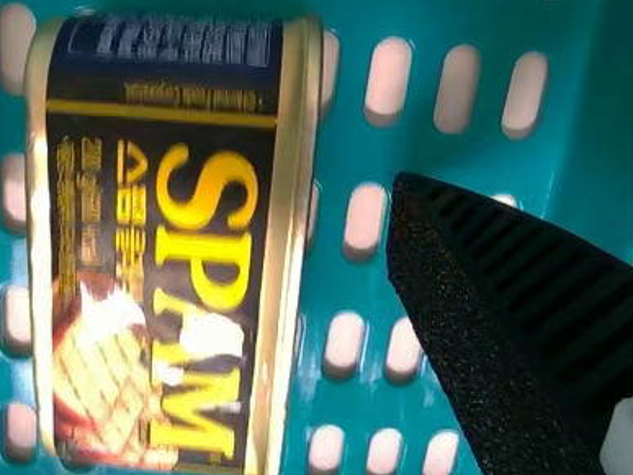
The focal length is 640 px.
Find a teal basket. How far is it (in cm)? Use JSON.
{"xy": [555, 71], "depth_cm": 16.1}
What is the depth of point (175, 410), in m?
0.126
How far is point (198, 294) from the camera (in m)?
0.117
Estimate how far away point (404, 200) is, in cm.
12.2
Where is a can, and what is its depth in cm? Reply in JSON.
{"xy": [174, 125], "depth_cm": 10.9}
